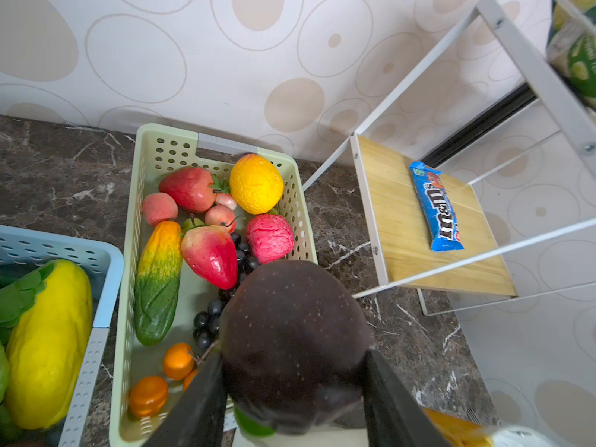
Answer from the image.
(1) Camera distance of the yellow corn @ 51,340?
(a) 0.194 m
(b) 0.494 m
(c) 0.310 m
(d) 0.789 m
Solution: a
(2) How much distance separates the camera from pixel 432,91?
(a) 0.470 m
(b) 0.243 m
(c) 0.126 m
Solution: a
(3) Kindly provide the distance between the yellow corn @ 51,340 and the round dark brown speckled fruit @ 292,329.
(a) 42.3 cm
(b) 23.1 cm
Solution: b
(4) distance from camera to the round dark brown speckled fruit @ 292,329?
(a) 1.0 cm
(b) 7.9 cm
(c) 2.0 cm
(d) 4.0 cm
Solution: b
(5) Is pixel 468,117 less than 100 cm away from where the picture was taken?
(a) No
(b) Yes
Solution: b
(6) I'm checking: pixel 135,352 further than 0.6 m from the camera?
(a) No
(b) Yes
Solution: a
